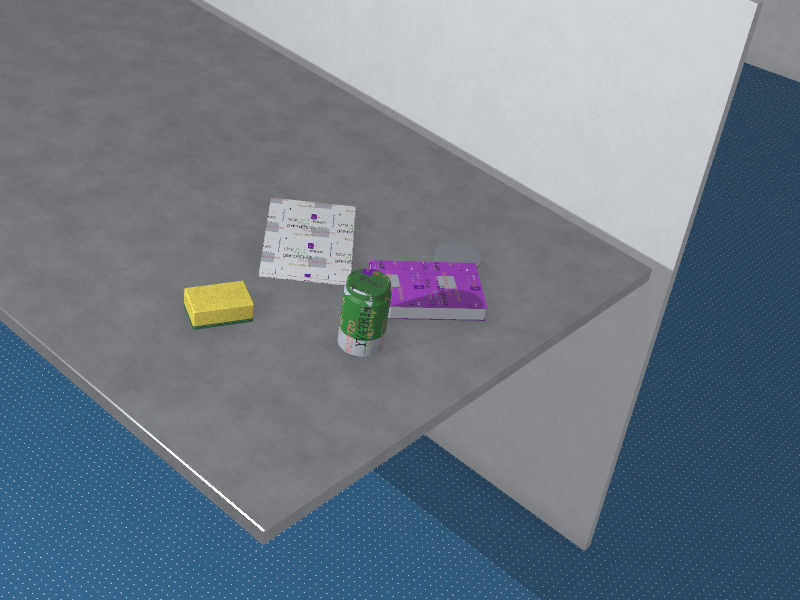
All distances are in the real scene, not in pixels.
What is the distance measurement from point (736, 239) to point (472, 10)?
1770mm

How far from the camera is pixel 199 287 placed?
208.5cm

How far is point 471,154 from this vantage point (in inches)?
104.25

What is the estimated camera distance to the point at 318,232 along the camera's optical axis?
7.528 ft

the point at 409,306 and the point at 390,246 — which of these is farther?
the point at 390,246

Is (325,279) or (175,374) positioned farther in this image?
(325,279)

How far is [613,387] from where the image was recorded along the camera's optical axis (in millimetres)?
2633

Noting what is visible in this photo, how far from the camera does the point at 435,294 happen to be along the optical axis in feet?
7.106

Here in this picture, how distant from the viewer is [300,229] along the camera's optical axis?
2295 millimetres

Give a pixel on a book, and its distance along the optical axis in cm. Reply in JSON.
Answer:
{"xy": [433, 290], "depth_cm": 217.4}

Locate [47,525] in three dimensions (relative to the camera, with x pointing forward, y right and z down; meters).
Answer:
(2.762, -0.754, 0.483)

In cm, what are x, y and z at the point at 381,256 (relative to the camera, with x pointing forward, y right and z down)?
(227.7, -3.3, -7.7)

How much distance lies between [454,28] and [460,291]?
63.5cm

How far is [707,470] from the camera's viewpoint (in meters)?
3.148

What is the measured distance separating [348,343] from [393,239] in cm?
34.1

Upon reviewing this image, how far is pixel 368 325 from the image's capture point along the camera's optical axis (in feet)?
6.592

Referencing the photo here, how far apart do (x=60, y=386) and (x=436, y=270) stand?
4.169 ft

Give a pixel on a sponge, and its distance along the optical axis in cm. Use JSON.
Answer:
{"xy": [218, 305], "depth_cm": 205.5}
